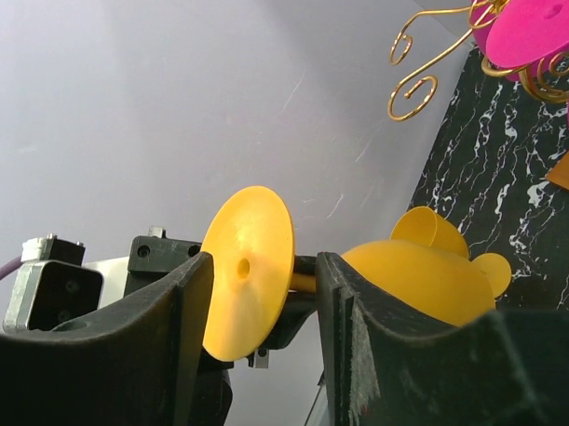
The distance from the camera to the point at x=418, y=364 is 0.049m.
Measured in 3D, the distance from the point at x=183, y=372 to the point at x=152, y=383 is 0.026m.
Relative to the camera, the point at x=152, y=383 sits at a depth of 0.076m.
The point at x=183, y=372 lies at roughly 0.100m from the camera.
Straight-line distance, the point at x=10, y=231 to the point at x=291, y=41: 0.565m.
